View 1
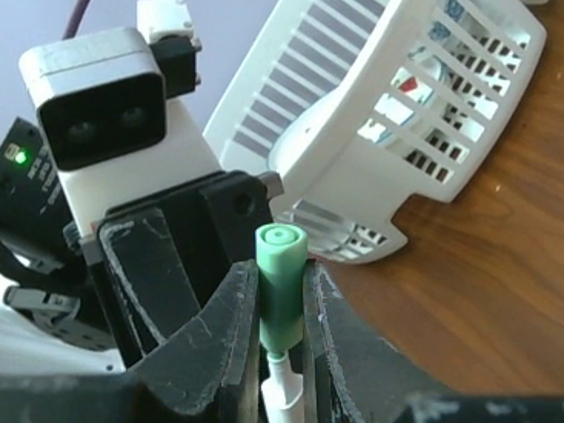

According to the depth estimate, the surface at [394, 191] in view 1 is 0.501 meters from the camera.
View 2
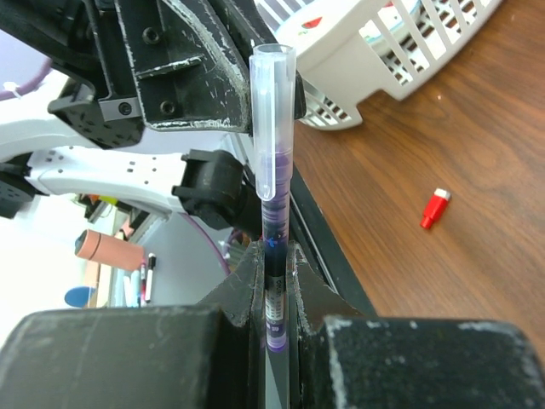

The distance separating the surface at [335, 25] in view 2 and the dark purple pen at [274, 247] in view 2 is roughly 0.258 meters.
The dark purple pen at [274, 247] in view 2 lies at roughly 0.126 meters from the camera.
